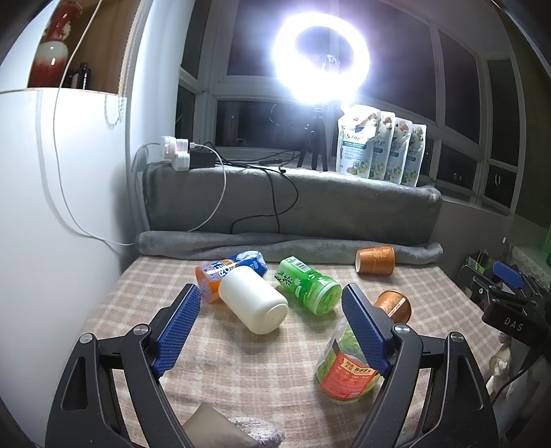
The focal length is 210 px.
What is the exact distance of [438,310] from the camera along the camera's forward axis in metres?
0.318

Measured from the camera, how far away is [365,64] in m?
0.404

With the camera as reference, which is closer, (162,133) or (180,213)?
(180,213)

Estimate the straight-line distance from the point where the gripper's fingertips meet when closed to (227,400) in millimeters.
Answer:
177

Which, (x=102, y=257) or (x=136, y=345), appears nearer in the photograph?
(x=136, y=345)

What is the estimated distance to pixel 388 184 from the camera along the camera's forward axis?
47.3 cm

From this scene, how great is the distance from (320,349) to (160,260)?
37.3 centimetres

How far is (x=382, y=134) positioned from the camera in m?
0.519

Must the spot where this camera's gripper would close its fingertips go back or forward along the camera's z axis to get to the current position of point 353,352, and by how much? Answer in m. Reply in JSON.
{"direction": "forward", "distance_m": 0.027}

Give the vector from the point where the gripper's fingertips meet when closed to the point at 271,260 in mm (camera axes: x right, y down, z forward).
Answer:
(0, 33, 331)

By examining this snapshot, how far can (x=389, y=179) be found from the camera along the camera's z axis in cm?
57.4

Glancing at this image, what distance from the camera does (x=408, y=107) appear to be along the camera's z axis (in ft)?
3.284

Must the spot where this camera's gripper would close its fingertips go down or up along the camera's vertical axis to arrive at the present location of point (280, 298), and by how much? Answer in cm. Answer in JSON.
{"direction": "down", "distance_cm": 5.9}

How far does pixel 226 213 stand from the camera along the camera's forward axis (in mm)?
470

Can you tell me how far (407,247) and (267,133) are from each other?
96.2 centimetres

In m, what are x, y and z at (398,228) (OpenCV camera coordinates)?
(0.340, -0.002, 0.499)

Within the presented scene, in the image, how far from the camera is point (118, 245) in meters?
0.411

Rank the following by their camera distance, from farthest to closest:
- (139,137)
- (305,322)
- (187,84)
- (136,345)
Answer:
(187,84), (139,137), (305,322), (136,345)

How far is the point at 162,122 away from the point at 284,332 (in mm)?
666

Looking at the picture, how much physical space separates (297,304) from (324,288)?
72 mm

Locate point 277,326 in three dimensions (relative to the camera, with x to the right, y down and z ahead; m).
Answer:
(0.009, 0.150, 0.304)

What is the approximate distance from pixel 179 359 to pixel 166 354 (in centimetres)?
21.1

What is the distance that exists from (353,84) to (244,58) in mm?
802

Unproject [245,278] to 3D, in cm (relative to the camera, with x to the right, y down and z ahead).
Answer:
(-3.9, 7.1, 30.3)

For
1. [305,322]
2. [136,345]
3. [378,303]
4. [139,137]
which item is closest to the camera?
[136,345]

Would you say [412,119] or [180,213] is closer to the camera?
[180,213]

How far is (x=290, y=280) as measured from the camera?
353 millimetres
